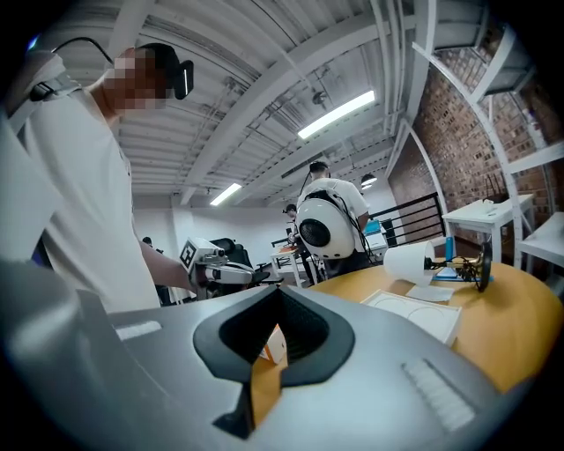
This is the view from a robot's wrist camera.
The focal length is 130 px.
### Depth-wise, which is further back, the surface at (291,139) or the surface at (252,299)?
The surface at (291,139) is more distant.

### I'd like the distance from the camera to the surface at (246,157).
About 9.5 ft from the camera.

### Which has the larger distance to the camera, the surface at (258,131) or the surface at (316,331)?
The surface at (258,131), I'd say.

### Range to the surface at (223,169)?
Approximately 10.0 ft.

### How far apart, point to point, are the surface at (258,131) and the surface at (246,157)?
roughly 2.6 ft

